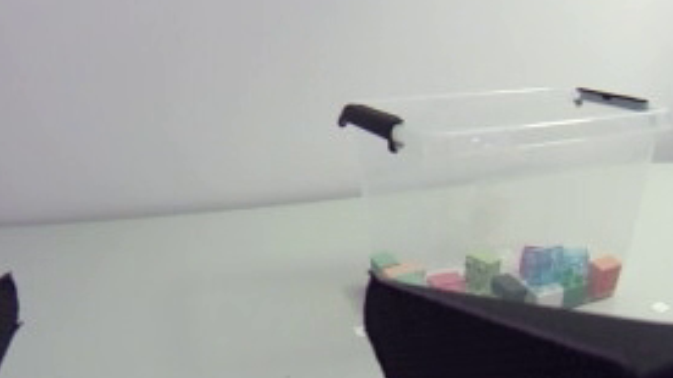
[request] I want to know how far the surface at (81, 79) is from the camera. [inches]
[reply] 27.5 inches.
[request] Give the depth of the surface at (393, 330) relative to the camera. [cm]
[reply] 10.0 centimetres.
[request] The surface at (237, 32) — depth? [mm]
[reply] 745 millimetres.
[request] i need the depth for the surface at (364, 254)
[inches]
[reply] 24.7 inches.
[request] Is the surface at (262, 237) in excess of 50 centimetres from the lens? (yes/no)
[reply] Yes.
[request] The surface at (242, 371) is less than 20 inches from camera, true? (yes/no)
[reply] Yes.
